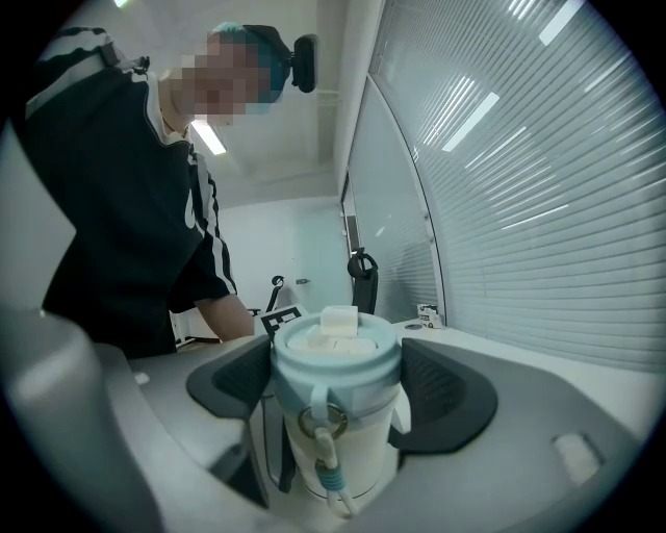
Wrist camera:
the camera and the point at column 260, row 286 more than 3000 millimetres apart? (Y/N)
N.

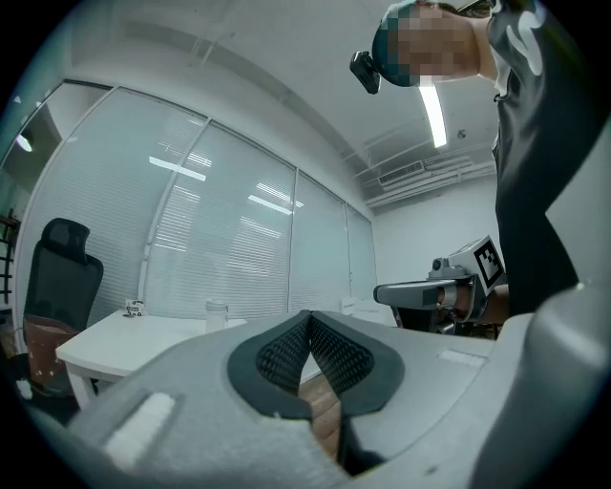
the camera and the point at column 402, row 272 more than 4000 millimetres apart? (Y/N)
N.

